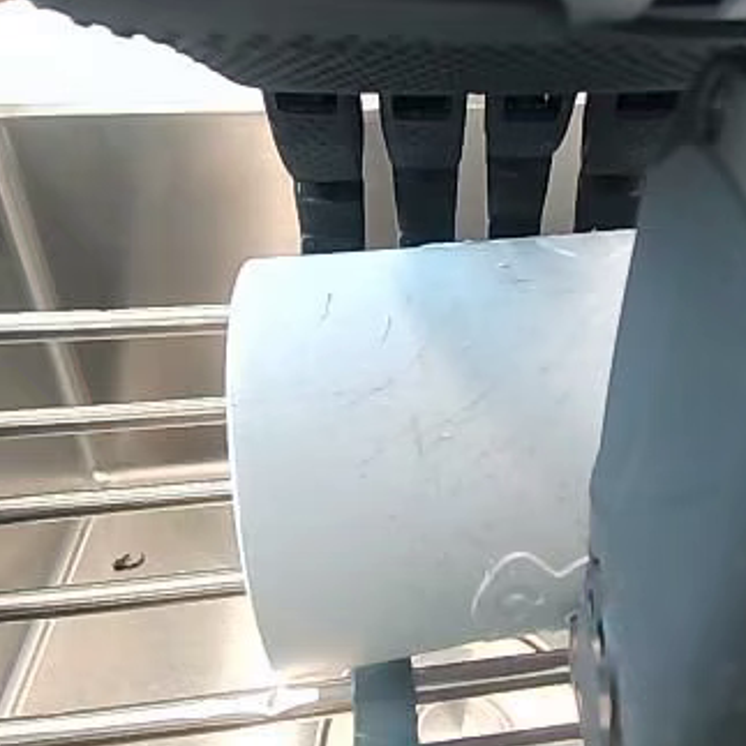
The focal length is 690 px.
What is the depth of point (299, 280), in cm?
9.8
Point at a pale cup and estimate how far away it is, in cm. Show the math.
Location: (426, 439)
Edges: (421, 247), (456, 645)
Apparent size = sqrt((456 - 421)^2 + (645 - 247)^2) = 400 px
Actual size ≈ 5.5 cm
Distance = focal length * actual size / apparent size = 690 * 5.5 / 400 = 9.5 cm
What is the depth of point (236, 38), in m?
0.062
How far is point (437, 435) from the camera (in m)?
0.087
